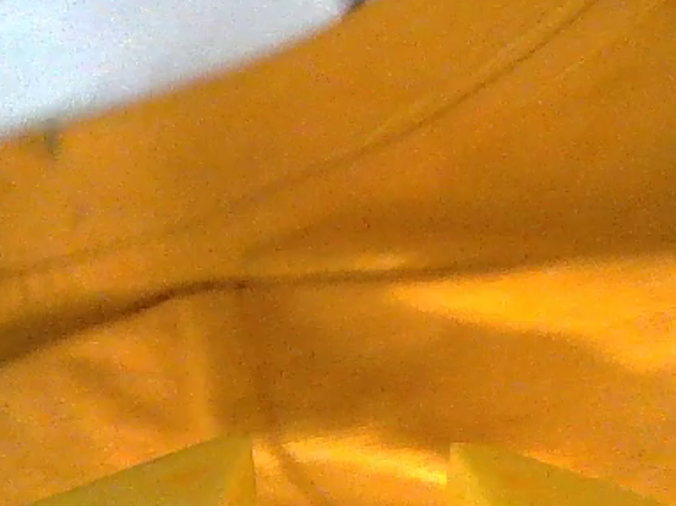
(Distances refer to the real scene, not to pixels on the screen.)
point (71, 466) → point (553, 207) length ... 0.089 meters
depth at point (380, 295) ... 0.117 meters
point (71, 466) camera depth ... 0.116 meters
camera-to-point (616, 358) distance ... 0.119 meters
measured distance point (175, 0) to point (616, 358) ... 0.094 meters
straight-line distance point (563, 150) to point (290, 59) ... 0.046 meters
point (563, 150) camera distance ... 0.111 meters
